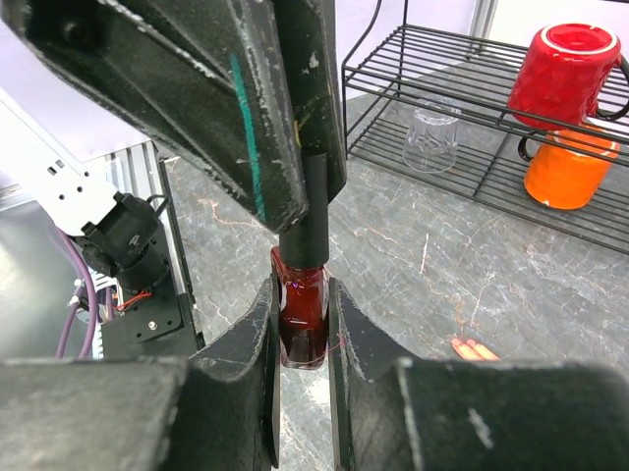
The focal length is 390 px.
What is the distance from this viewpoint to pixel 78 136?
67.3 cm

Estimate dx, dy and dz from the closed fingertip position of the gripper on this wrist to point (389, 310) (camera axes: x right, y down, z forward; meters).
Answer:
(0.098, 0.072, 0.330)

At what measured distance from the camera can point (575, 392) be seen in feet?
0.110

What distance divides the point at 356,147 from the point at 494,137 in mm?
232

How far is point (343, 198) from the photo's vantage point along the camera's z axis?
0.596 metres

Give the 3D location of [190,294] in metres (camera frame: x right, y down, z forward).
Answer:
(-0.168, 0.080, 0.525)

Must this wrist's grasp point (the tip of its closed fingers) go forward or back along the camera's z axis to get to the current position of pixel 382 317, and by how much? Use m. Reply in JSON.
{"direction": "forward", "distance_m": 0.326}

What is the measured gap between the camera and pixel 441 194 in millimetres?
582

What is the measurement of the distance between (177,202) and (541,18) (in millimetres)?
728

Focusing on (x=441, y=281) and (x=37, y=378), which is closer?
(x=37, y=378)

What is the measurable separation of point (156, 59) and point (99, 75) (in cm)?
1.7

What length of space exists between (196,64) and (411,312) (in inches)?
17.12

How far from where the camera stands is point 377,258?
526mm

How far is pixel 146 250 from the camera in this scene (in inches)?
19.30

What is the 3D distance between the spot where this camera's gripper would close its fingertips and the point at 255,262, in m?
0.401

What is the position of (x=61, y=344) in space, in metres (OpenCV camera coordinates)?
(-0.320, 0.139, 0.484)

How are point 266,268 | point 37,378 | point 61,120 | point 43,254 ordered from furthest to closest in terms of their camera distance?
1. point 61,120
2. point 43,254
3. point 266,268
4. point 37,378

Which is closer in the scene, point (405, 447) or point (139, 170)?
point (405, 447)

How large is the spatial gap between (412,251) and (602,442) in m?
0.509

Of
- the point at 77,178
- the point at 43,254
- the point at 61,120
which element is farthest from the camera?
the point at 61,120

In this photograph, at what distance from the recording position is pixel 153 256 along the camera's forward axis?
19.92 inches

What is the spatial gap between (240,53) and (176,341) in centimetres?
45.5

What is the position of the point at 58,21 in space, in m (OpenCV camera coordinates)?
(-0.061, -0.052, 0.091)

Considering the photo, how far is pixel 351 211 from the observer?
58.0 centimetres

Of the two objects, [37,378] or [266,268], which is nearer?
[37,378]

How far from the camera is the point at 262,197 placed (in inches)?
3.94

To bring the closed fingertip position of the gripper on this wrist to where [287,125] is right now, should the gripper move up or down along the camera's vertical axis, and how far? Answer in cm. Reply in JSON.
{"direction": "up", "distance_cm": 4.7}
